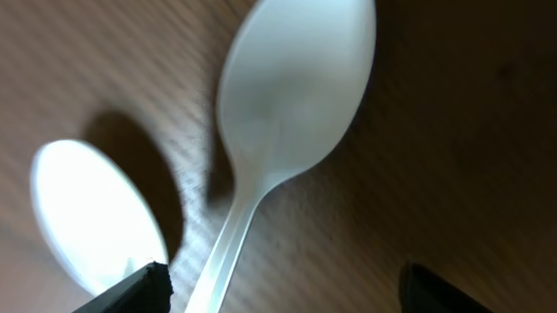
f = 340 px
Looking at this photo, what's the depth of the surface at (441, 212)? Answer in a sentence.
By my estimate, the surface at (441, 212) is 11.4 centimetres from the camera.

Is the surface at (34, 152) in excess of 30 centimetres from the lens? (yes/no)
No

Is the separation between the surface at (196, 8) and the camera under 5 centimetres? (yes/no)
No

